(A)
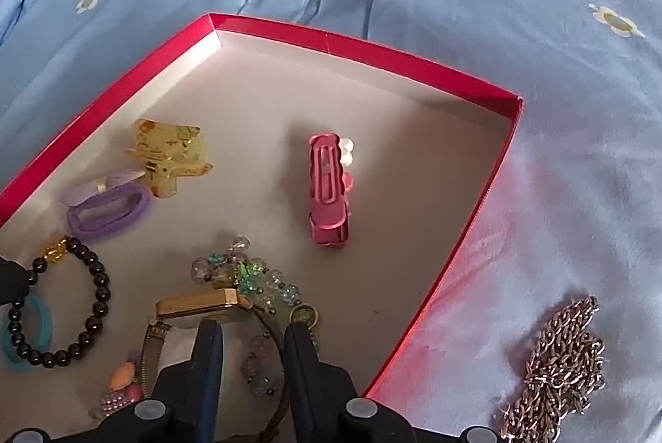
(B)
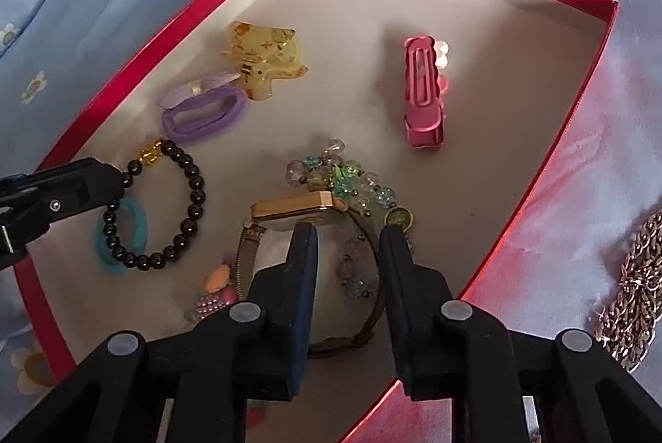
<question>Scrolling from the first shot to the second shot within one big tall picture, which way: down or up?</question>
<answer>down</answer>
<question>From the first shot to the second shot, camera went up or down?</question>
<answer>down</answer>
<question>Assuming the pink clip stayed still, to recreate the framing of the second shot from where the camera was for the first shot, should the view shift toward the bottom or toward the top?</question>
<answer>toward the bottom</answer>
